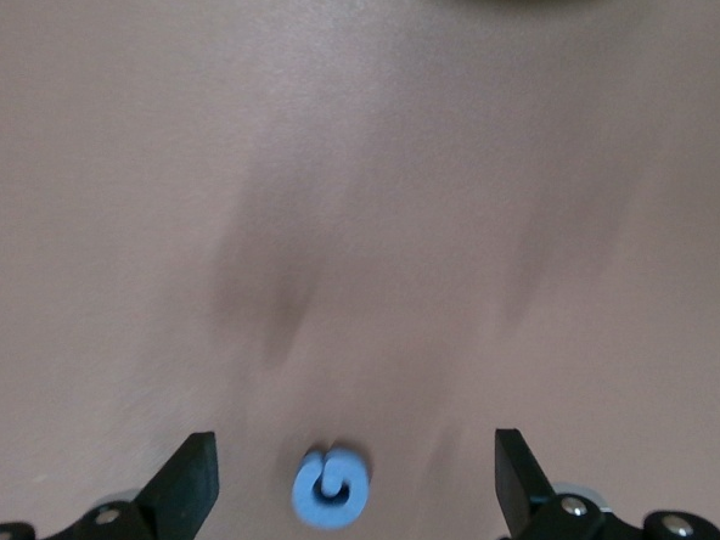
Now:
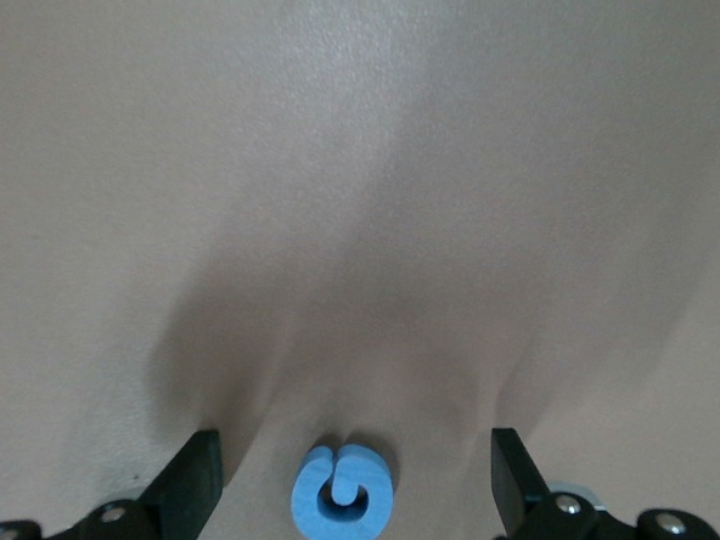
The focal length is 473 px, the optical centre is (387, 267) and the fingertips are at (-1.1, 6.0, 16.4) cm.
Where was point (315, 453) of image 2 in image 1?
[310, 457]
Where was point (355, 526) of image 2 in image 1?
[341, 510]
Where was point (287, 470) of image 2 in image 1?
[288, 471]
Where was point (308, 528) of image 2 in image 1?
[306, 514]
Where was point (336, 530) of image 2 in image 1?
[326, 515]
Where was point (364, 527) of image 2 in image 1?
[347, 510]
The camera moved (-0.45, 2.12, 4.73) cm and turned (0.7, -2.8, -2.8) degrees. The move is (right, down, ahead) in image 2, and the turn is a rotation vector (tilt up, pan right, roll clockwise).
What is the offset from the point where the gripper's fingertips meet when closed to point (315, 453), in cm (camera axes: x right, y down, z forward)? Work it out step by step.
Match in image 1: (310, 457)
Lens distortion: small
Corrected for the turn = (310, 457) rotated by (-0.7, 2.8, 2.8) degrees = (324, 459)
Disparity in x = 324 - 315 = 9 px, too small to triangulate
Depth by eye ≈ 14.6 cm
Right of the camera = (x - centre x) * depth / focal length = (315 - 387) * 14.6 / 473 = -2.2 cm
Down from the camera = (y - centre y) * depth / focal length = (453 - 267) * 14.6 / 473 = 5.7 cm
From the fingertips = (right, down, depth) - fingertips = (-2.2, 5.7, 14.6) - (-1.1, 6.0, 16.4) = (-1.1, -0.3, -1.8) cm
Between the fingers? yes
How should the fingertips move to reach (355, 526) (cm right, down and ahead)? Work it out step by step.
Match in image 1: (341, 510)
Lens distortion: small
Corrected for the turn = (341, 510) rotated by (-0.7, 2.8, 2.8) degrees = (352, 514)
Disparity in y = 514 - 526 = -12 px
Pixels from centre = 514 - 267 = 247 px
Depth = (focal length * move down - pixels from centre * move ahead) / disparity = (473 * 2.12 - 247 * 4.73) / (-12) = (1002.76 - 1168.31) / (-12) = -165.55 / (-12) = 13.8 cm
Right of the camera = (x - centre x) * depth / focal length = (355 - 387) * 13.8 / 473 = -0.9 cm
Down from the camera = (y - centre y) * depth / focal length = (526 - 267) * 13.8 / 473 = 7.6 cm
From the fingertips = (right, down, depth) - fingertips = (-0.9, 7.6, 13.8) - (-1.1, 6.0, 16.4) = (0.2, 1.6, -2.6) cm
Between the fingers? maybe
